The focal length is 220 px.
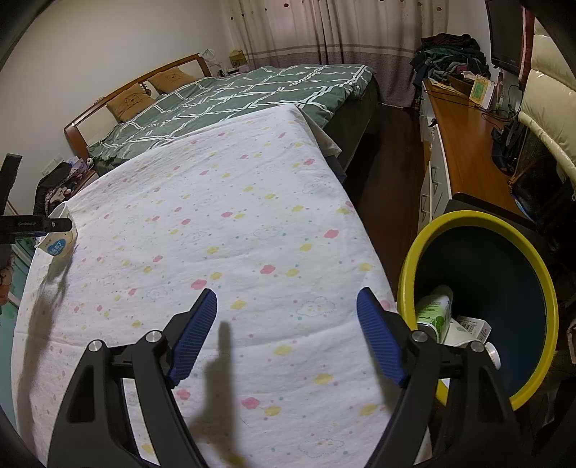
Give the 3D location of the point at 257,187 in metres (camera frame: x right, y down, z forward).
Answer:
(-0.027, -0.044, 0.202)

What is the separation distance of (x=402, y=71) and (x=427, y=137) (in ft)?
4.741

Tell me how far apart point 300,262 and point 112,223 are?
0.251 meters

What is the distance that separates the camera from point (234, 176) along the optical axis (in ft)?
0.726

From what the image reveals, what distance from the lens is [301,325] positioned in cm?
11.8

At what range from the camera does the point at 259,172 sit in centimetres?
21.5

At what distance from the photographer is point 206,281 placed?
0.147m

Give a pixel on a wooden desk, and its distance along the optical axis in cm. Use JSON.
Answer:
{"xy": [464, 151], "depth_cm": 48.9}

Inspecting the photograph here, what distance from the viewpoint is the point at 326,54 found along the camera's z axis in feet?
6.572

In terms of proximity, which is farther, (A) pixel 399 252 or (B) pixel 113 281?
(A) pixel 399 252

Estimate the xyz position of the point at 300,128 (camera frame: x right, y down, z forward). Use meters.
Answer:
(0.017, -0.128, 0.244)

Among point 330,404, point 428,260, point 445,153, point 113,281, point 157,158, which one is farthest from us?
point 445,153

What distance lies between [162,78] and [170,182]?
2519 mm

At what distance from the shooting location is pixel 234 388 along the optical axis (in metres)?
0.098

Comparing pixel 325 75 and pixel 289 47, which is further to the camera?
pixel 289 47

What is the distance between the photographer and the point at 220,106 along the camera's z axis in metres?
1.102

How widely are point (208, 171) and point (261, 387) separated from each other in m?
0.224

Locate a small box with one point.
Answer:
(472, 326)

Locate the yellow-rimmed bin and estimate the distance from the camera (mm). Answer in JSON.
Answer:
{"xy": [410, 273], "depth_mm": 172}

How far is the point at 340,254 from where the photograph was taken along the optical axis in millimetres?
143
